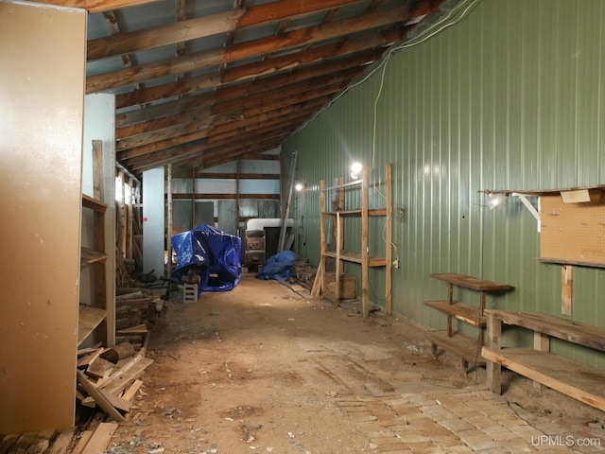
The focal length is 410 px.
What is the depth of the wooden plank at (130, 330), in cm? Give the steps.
Edge pixels: (116, 334), (147, 327)
Actual span ≈ 36.0 cm
Apparent span = √((147 − 116)² + (334 − 327)²) = 32 px
Distance = focal length × actual span / apparent span = 410 × 36.0 / 32 = 461.2 cm
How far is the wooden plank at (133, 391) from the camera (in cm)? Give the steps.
Edge pixels: (138, 379), (126, 400)
Actual span ≈ 20.2 cm
Apparent span = √((138 − 126)² + (400 − 379)²) = 24 px
Distance = focal length × actual span / apparent span = 410 × 20.2 / 24 = 345.1 cm
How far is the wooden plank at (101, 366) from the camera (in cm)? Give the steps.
Edge pixels: (90, 364), (109, 374)
Actual span ≈ 17.8 cm
Apparent span = √((109 − 90)² + (374 − 364)²) = 21 px
Distance = focal length × actual span / apparent span = 410 × 17.8 / 21 = 347.5 cm
